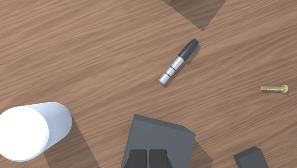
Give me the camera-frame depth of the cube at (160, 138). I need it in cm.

Roughly 20.0 centimeters from the viewpoint.

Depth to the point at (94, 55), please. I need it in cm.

24.6 centimeters, roughly.

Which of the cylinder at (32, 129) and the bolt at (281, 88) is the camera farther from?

The bolt is farther.

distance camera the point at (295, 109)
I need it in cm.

The camera is 25.7 centimeters from the point at (295, 109).

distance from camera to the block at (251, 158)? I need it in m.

It's roughly 0.239 meters from the lens.

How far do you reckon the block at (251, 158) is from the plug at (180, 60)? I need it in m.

I'd say 0.110 meters.

